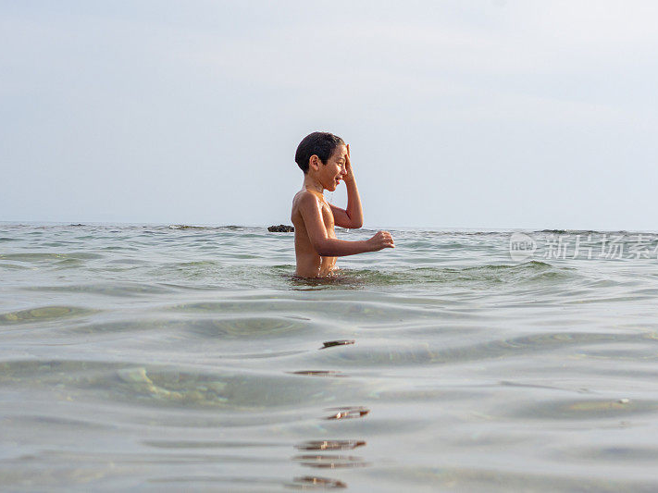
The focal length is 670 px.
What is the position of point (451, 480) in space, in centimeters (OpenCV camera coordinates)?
(27, 52, 149)

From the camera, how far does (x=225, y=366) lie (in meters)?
2.59

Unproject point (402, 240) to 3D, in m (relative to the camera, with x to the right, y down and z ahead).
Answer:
(1.74, -0.15, 16.01)

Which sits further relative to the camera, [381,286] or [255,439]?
[381,286]

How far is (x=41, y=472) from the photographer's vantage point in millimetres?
1518

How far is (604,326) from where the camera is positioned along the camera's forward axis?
3538 millimetres

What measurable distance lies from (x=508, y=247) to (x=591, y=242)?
12.0ft

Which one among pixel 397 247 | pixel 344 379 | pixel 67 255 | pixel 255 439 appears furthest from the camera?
pixel 397 247

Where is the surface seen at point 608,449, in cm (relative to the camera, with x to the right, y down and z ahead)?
(70, 51, 168)

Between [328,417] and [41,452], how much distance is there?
2.50ft

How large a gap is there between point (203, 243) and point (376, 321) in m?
9.77

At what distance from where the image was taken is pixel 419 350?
9.74ft

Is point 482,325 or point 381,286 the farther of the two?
point 381,286

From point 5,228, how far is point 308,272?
1838 cm

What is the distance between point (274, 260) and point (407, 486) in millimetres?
7550

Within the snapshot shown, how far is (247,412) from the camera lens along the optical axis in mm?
2065

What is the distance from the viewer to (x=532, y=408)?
205cm

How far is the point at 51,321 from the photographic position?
146 inches

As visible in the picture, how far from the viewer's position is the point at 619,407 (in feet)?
6.78

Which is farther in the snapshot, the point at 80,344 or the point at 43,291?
the point at 43,291

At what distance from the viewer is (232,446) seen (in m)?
1.72

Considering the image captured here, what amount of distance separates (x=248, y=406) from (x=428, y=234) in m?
19.7

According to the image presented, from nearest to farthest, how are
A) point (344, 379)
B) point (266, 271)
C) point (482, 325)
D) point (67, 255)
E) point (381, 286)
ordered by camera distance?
point (344, 379) < point (482, 325) < point (381, 286) < point (266, 271) < point (67, 255)
